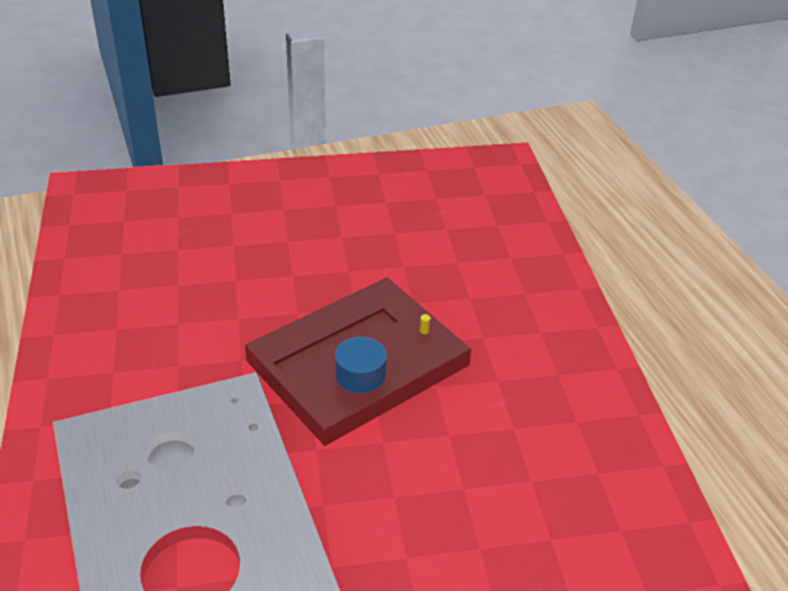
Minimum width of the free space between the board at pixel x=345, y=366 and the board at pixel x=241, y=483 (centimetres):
0.5 cm
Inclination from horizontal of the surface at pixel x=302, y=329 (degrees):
0°
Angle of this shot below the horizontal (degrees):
41°
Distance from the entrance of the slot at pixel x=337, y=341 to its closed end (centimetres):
0.3 cm
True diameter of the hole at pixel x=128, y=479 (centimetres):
1.4 cm
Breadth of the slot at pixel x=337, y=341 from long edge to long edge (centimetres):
1.7 cm
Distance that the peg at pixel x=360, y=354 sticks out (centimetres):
1.9 cm
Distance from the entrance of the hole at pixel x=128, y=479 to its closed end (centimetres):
0.8 cm
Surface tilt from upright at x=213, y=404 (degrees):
90°
